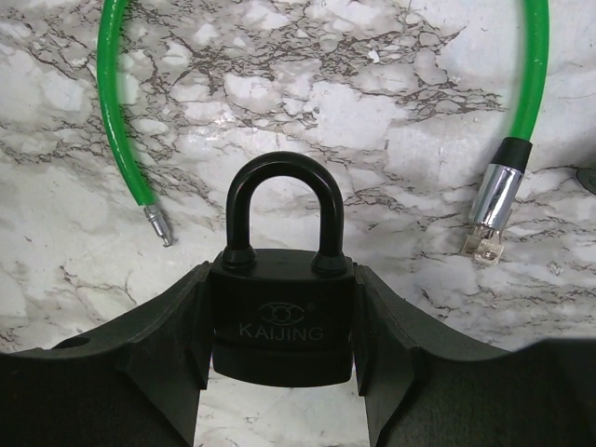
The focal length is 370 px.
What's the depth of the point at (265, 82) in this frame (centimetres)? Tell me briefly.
Roughly 24.4 centimetres.
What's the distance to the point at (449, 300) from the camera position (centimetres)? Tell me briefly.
Around 26.4 centimetres.
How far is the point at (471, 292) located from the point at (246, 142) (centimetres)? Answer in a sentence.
I get 19.3 centimetres.
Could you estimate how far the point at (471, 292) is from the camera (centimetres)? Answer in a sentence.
The depth is 26.1 centimetres.
